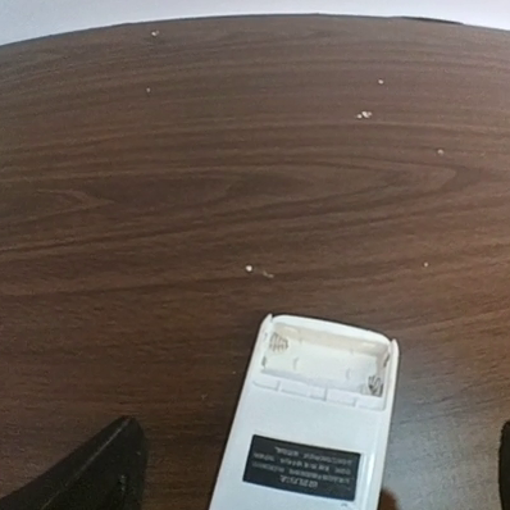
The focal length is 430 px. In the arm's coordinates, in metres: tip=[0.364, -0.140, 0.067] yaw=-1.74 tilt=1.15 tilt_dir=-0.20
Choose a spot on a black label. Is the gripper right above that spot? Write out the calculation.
Black label: at (285, 465)
Where the gripper would land: (310, 473)
Offset right in the picture ≈ -0.008 m
Offset up in the picture ≈ 0.002 m
Picture right, in the arm's axes = (cos(yaw), sin(yaw)) = (cos(-1.74), sin(-1.74)) = (-0.168, -0.986)
Picture up, in the arm's axes = (-sin(yaw), cos(yaw)) = (0.986, -0.168)
Move = offset right × picture right + offset up × picture up = -0.008 × (-0.168, -0.986) + 0.002 × (0.986, -0.168) = (0.003, 0.008) m
New position = tip + move = (0.364, -0.140) + (0.003, 0.008) = (0.367, -0.132) m
Length of the move = √(0.003² + 0.008²) = 0.009 m
Lined up (within 0.02 m)? 0.009 < 0.02, so yes
